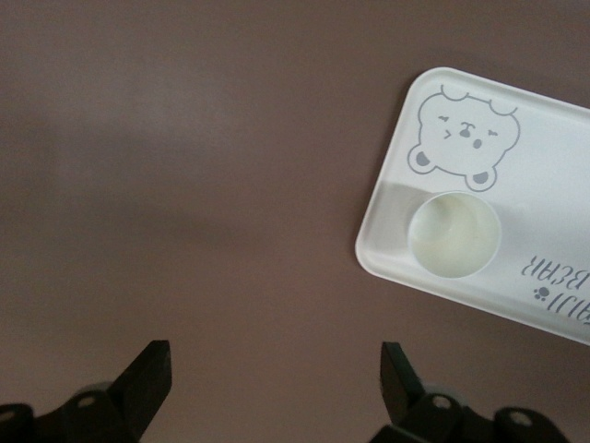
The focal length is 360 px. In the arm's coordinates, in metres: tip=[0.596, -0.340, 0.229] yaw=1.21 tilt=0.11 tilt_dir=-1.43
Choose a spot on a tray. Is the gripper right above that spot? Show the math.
Tray: pixel (527, 166)
Spot straight below the gripper: (310, 250)
Offset right in the image ≈ 0.226 m
Offset up in the image ≈ 0.087 m
Image right, in the arm's axes = (cos(yaw), sin(yaw)) = (cos(1.21), sin(1.21)) = (0.353, 0.936)
Image up, in the arm's axes = (-sin(yaw), cos(yaw)) = (-0.936, 0.353)
Move = offset right × image right + offset up × image up = 0.226 × (0.353, 0.936) + 0.087 × (-0.936, 0.353) = (-0.002, 0.242) m
Goal = tip + move = (0.596, -0.340) + (-0.002, 0.242) = (0.594, -0.098) m
Distance to move = √((-0.002)² + 0.242²) = 0.242 m
Lined up (within 0.02 m)? 0.242 ≥ 0.02, so no
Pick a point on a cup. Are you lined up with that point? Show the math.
Cup: pixel (455, 230)
Spot straight below the gripper: (310, 250)
Offset right in the image ≈ 0.156 m
Offset up in the image ≈ 0.023 m
Image right, in the arm's axes = (cos(yaw), sin(yaw)) = (cos(1.21), sin(1.21)) = (0.353, 0.936)
Image up, in the arm's axes = (-sin(yaw), cos(yaw)) = (-0.936, 0.353)
Move = offset right × image right + offset up × image up = 0.156 × (0.353, 0.936) + 0.023 × (-0.936, 0.353) = (0.034, 0.154) m
Goal = tip + move = (0.596, -0.340) + (0.034, 0.154) = (0.630, -0.186) m
Distance to move = √(0.034² + 0.154²) = 0.158 m
Lined up (within 0.02 m)? 0.158 ≥ 0.02, so no
